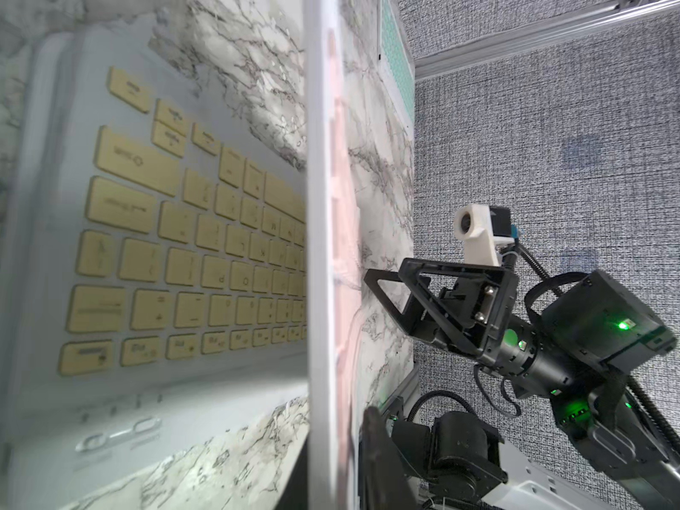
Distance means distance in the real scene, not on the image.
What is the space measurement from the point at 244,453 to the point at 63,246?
0.479 feet

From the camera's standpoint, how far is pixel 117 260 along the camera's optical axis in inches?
4.45

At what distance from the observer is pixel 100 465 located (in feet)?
0.354

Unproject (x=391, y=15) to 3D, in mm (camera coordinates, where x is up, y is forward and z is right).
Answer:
(404, 520, 93)

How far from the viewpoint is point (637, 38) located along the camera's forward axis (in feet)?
1.938

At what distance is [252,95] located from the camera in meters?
0.192

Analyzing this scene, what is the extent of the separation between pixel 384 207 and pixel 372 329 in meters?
0.185

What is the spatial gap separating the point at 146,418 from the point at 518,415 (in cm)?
69.8

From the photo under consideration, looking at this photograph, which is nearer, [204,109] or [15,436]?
[15,436]

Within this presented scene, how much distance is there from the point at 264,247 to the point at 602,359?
287 mm

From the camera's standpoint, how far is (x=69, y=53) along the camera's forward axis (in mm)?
102

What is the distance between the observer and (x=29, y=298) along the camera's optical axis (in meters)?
0.091

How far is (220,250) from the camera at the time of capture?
159mm

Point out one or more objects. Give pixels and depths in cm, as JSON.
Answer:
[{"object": "pale yellow keypad", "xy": [173, 247], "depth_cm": 13.5}]

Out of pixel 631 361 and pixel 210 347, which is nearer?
pixel 210 347

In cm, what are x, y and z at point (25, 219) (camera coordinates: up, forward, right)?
(1.1, 9.3, -10.1)

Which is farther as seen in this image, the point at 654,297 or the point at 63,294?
the point at 654,297

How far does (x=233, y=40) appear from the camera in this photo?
177 millimetres
